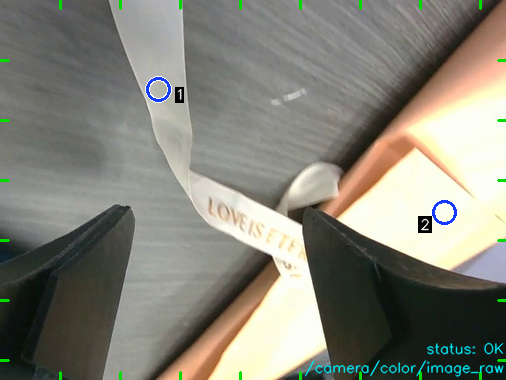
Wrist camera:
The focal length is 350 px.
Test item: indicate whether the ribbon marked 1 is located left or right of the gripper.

left

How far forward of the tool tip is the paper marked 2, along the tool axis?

0.053 m

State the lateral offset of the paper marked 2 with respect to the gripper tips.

right 0.164 m

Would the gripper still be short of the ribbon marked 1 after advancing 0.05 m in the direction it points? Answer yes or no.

no

